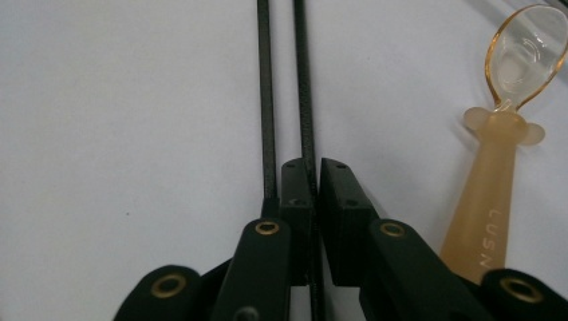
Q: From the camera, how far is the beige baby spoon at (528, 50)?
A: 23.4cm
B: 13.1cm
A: B
